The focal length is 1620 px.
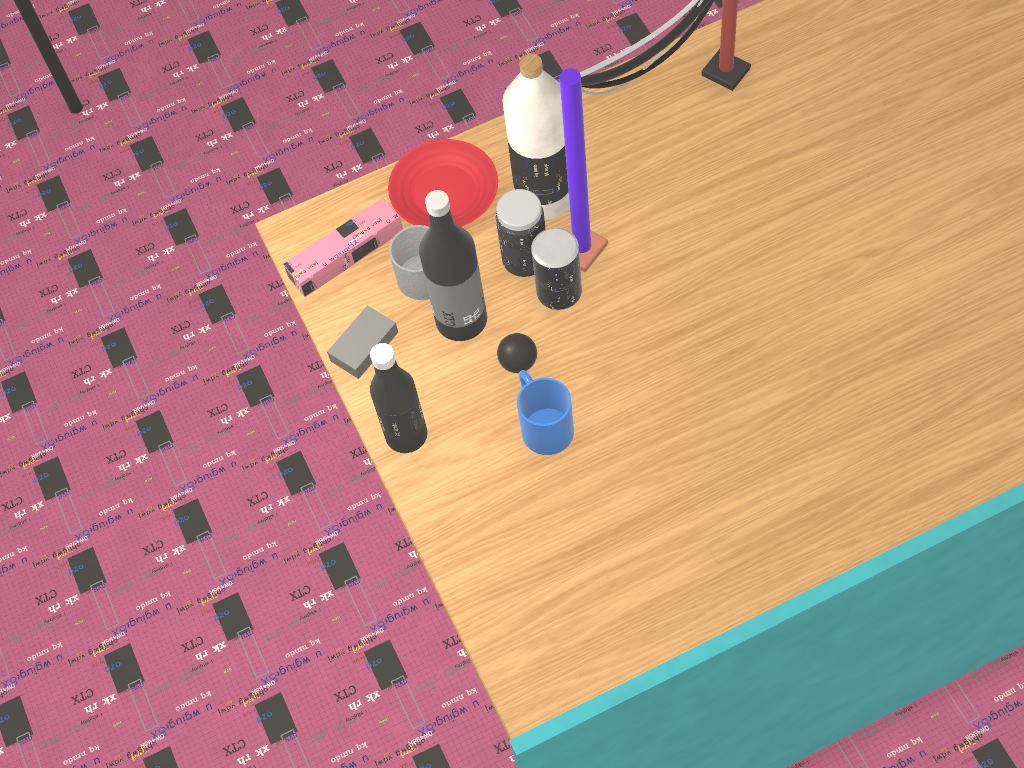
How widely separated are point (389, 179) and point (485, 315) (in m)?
0.284

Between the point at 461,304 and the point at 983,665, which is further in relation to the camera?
the point at 983,665

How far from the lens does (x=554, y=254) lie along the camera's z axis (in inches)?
88.35

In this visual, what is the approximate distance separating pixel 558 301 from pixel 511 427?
199mm

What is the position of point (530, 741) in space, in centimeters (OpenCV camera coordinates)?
(2.2, 41.9, 190.5)

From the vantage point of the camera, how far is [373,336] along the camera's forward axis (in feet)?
7.592

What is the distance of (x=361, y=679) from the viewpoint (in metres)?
2.778

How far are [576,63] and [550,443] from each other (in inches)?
54.59

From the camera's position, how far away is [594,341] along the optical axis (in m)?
2.314

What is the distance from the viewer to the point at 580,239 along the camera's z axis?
2337 millimetres

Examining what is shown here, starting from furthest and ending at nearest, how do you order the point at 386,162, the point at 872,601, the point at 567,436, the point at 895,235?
the point at 386,162 → the point at 895,235 → the point at 567,436 → the point at 872,601

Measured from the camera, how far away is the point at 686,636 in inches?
82.61

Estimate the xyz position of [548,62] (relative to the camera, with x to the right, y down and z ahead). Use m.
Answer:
(0.076, -0.668, 3.377)

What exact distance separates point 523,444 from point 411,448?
155 millimetres

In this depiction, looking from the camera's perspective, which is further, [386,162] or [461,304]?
[386,162]

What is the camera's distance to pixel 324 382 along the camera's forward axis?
305.9cm

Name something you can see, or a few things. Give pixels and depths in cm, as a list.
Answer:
- plate (447, 174): 246.6 cm
- jar (519, 229): 226.3 cm

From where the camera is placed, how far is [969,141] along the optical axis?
7.961ft
